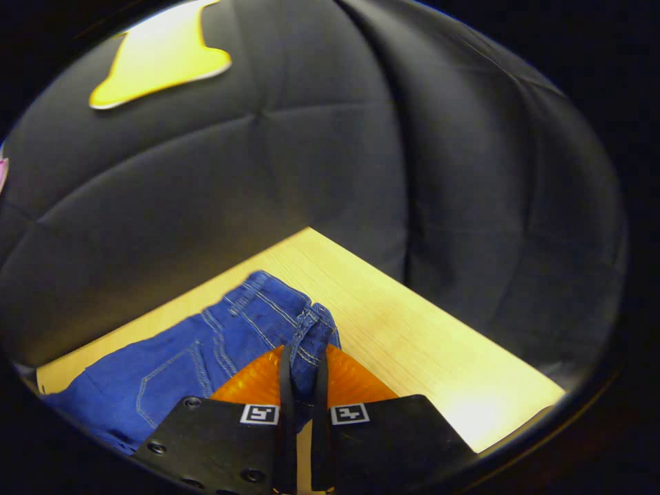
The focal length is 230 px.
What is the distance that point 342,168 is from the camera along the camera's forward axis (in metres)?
0.28

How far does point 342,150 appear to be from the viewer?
26.5 centimetres

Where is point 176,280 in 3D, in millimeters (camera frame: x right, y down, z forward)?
(-185, 46, 218)

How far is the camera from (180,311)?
9.10 inches

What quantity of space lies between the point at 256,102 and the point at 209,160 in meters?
0.08

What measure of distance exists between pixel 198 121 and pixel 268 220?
0.15m

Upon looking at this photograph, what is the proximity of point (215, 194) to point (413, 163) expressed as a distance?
1.218 feet

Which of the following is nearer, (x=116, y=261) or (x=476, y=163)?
(x=116, y=261)

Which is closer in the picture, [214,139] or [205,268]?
[214,139]

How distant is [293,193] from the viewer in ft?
0.85

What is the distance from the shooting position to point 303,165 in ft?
0.80

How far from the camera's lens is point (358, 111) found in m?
0.24

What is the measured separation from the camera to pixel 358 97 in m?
0.23

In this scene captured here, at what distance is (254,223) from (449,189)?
383 mm

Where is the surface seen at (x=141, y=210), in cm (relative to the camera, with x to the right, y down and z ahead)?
(-17.6, -4.3, 15.0)

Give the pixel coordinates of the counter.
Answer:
(408, 330)

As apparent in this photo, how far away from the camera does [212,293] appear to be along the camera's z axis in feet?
0.83

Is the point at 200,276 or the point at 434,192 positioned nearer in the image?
the point at 200,276
